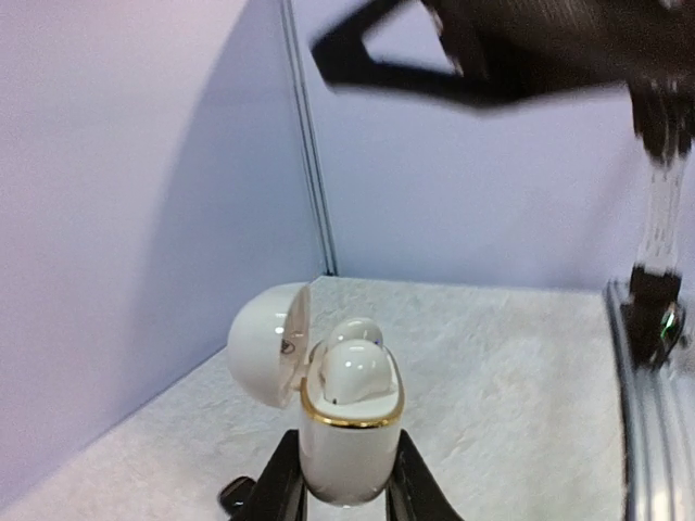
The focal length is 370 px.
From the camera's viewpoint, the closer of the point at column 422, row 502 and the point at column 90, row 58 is the point at column 422, row 502.
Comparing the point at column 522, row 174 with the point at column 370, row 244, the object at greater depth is the point at column 370, row 244.
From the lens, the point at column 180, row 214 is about 64.1 centimetres away.
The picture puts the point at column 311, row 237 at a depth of 98.8 centimetres.
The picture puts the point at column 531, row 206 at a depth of 72.2 centimetres.
